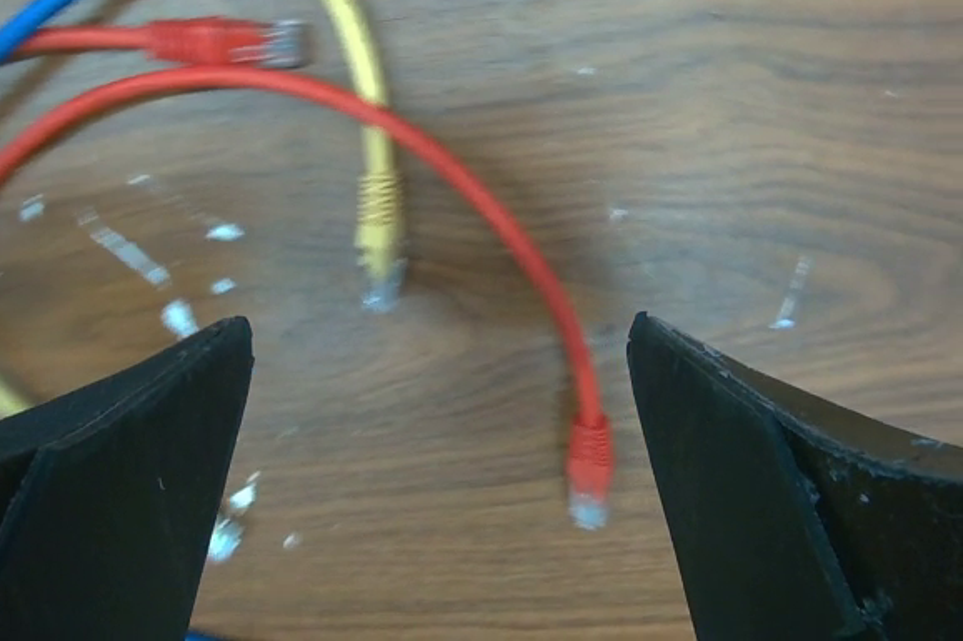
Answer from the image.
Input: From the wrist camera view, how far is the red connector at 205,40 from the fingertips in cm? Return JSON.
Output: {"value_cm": 10.8}
